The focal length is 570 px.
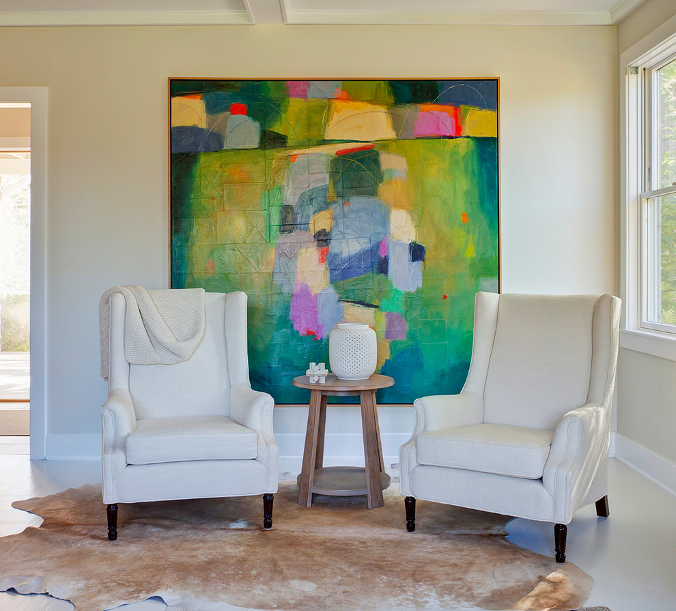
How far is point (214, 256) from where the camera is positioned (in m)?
3.51

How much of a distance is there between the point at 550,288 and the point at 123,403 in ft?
8.32

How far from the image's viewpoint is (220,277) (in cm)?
351

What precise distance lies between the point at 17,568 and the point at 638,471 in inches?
121

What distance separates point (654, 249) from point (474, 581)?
2.28 meters

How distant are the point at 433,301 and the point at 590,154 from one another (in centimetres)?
133

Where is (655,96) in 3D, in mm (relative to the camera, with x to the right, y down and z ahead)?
(1813, -1190, 3279)

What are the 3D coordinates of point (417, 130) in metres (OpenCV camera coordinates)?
(0.48, -1.06, 3.49)

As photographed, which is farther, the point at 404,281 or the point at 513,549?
the point at 404,281

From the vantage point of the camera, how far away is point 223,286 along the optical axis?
351cm

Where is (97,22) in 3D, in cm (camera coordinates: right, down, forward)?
(-146, -172, 349)

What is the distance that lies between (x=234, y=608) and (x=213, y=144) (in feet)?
8.53

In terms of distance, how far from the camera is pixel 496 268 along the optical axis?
3.50 meters

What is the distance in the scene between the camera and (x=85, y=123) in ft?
11.6

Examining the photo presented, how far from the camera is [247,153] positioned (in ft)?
11.5

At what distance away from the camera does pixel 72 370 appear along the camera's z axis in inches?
140

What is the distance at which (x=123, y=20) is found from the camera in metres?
3.49

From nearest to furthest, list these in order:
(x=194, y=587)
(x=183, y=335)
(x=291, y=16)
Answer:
1. (x=194, y=587)
2. (x=183, y=335)
3. (x=291, y=16)

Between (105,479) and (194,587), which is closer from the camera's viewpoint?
(194,587)

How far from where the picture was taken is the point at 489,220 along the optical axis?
3502 millimetres

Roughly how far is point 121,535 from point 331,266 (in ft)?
6.03

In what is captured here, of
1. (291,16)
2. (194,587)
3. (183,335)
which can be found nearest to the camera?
(194,587)

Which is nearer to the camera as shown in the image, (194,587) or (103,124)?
(194,587)
